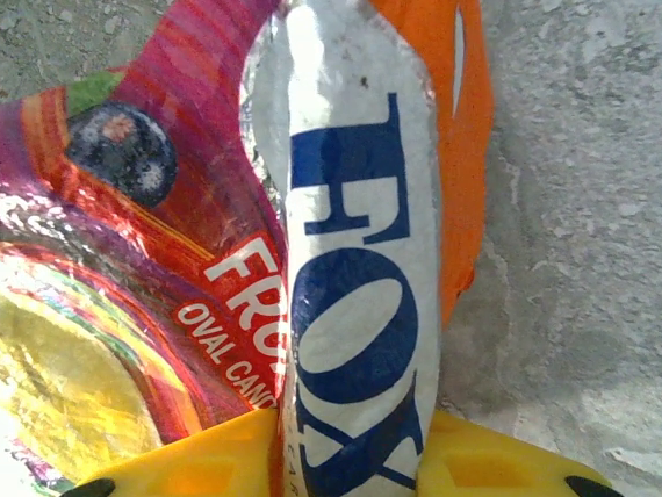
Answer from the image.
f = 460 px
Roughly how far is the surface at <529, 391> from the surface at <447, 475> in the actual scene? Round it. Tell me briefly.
Roughly 0.05 m in a straight line.
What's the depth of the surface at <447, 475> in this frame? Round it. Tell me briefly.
Close to 0.06 m.
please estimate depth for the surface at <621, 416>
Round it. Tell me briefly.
About 0.10 m from the camera.
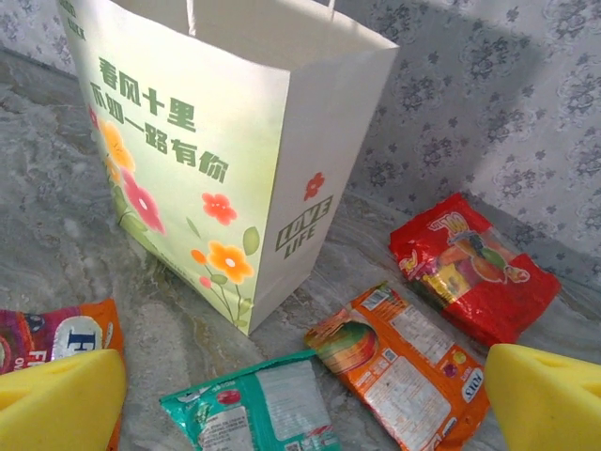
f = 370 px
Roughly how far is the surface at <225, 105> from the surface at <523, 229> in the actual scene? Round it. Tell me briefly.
Roughly 0.50 m in a straight line.
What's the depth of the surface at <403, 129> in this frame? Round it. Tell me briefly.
Close to 0.50 m.
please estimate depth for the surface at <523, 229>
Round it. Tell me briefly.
About 0.53 m from the camera.
